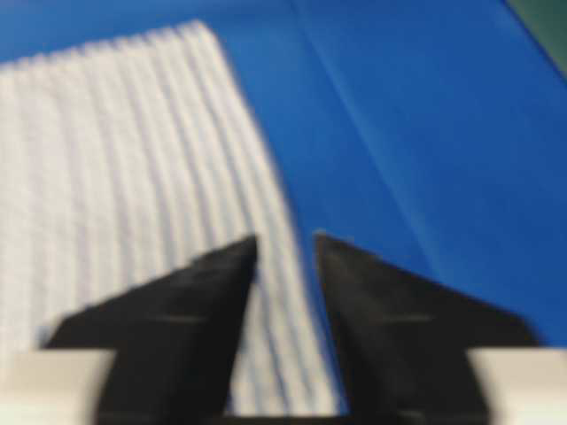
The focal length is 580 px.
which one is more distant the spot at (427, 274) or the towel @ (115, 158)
The towel @ (115, 158).
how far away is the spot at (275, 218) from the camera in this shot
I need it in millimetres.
374 millimetres.
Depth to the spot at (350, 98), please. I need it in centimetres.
43.9 centimetres.
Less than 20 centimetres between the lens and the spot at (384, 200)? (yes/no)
No.
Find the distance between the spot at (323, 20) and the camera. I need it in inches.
19.5 inches.
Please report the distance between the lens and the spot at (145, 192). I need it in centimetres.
38.9 centimetres.
